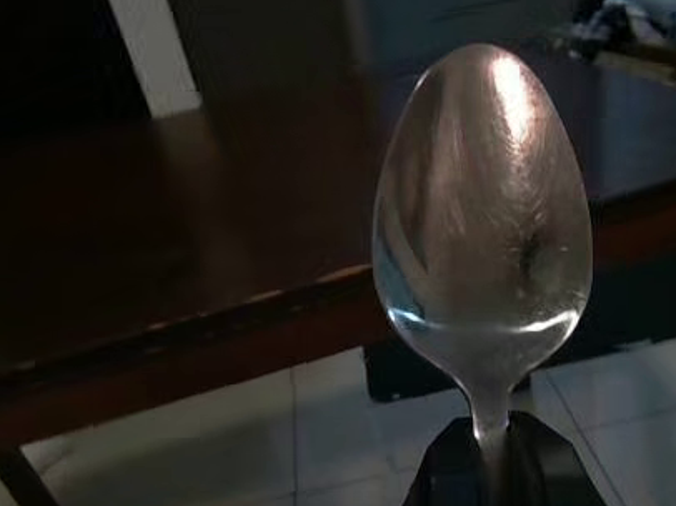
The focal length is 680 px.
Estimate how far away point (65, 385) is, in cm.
41.8
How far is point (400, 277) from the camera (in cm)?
11.8
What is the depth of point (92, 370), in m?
0.419
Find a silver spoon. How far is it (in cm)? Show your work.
Position in the image: (482, 208)
Opposite edges: (372, 253), (591, 253)
Span in the image = 591 - 372 = 219 px
Real span: about 3.9 cm
Depth = focal length * real span / span in the image = 680 * 3.9 / 219 = 12.1 cm
